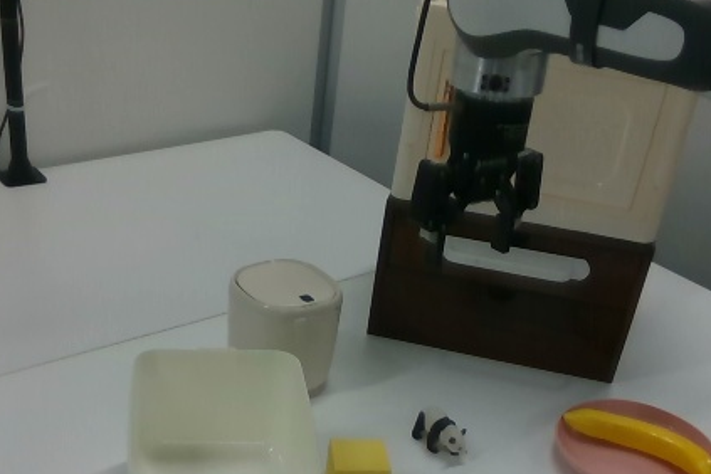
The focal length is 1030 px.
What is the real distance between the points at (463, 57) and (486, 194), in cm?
13.8
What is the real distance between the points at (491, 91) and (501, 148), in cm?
5.6
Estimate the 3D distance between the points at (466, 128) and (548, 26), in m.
0.210
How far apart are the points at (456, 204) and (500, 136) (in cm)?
7.5
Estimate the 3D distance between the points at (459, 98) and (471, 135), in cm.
3.9
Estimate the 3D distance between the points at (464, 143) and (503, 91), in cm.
6.2
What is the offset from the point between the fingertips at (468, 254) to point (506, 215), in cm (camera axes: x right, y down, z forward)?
4.0, -4.0, 0.3
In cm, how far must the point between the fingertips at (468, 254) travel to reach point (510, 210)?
6.1
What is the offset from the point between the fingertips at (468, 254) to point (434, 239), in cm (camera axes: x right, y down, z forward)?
-4.0, -0.9, -4.5
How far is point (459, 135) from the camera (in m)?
0.968
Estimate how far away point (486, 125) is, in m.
0.949
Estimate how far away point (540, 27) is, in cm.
75.9
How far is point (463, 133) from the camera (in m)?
0.965
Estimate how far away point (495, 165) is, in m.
0.998
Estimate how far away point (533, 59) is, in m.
0.919
